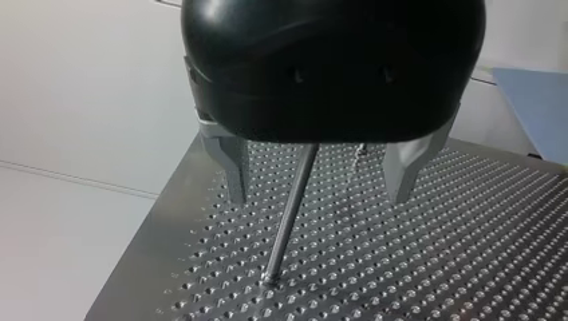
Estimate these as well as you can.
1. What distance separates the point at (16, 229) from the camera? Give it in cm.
121.2 cm from the camera.
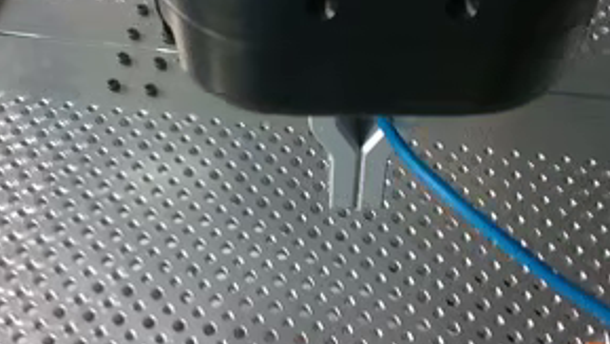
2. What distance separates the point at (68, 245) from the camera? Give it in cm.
45.7 cm from the camera.
